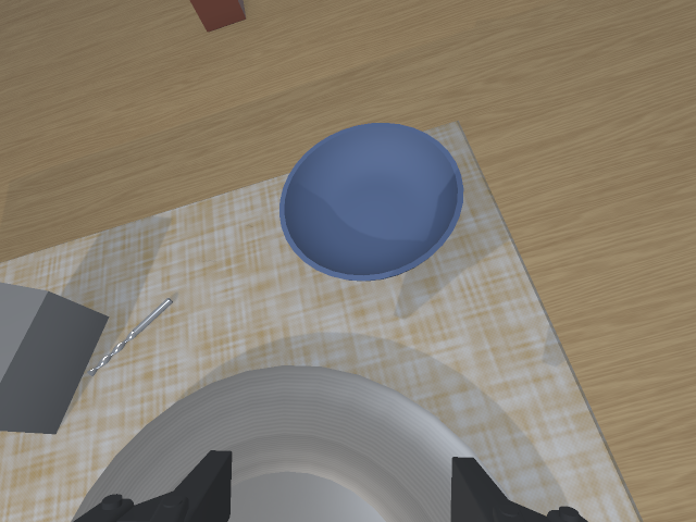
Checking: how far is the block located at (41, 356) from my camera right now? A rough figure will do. 0.22 m
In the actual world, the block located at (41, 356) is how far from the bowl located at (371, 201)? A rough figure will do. 0.20 m
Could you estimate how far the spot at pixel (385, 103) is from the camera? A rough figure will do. 1.33 m
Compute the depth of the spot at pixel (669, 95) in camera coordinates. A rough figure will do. 1.14 m
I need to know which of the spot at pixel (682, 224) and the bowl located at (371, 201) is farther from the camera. the spot at pixel (682, 224)
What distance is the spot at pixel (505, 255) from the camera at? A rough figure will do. 0.23 m
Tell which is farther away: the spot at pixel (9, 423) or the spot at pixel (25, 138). the spot at pixel (25, 138)
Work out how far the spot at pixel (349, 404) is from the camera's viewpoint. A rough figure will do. 0.20 m
